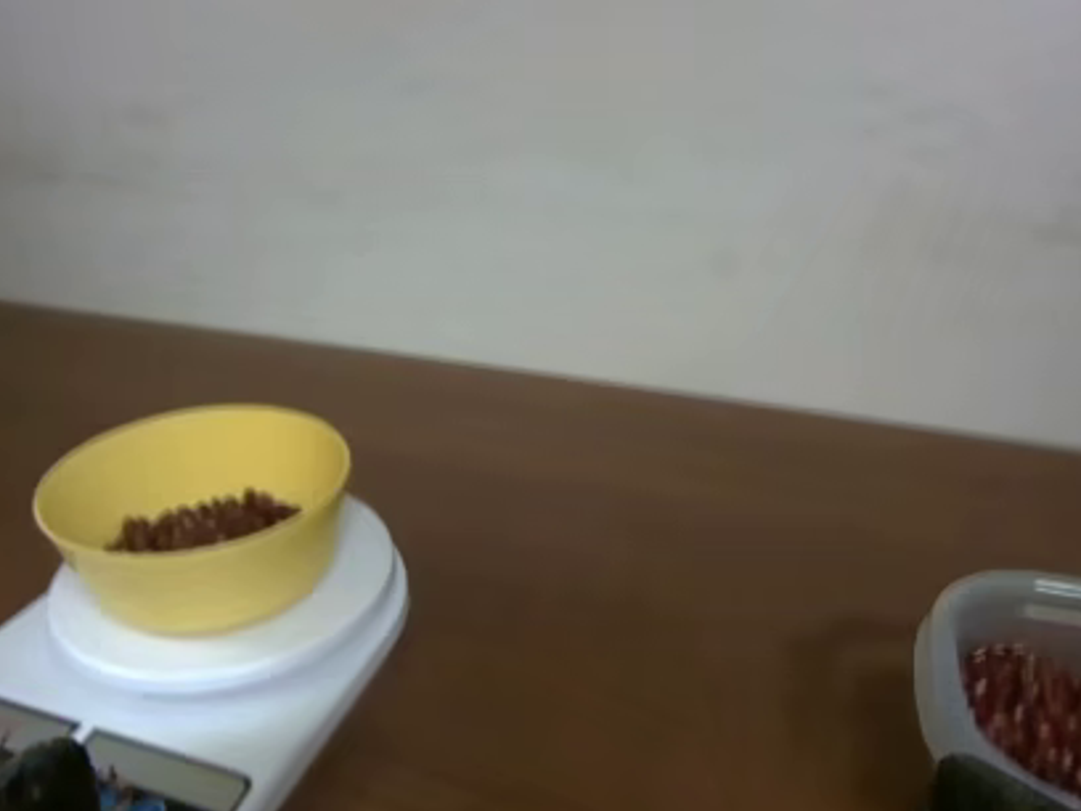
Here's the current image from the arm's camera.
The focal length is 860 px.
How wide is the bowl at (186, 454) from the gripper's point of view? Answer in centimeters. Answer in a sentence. The real-world width of the bowl at (186, 454) is close to 11.0 centimeters.
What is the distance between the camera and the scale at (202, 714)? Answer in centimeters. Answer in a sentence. The scale at (202, 714) sits 31.0 centimeters from the camera.
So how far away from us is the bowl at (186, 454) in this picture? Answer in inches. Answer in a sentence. The distance between the lens and the bowl at (186, 454) is 15.4 inches.
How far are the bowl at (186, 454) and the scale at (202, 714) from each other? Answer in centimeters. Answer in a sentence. The distance of the bowl at (186, 454) from the scale at (202, 714) is about 13.0 centimeters.
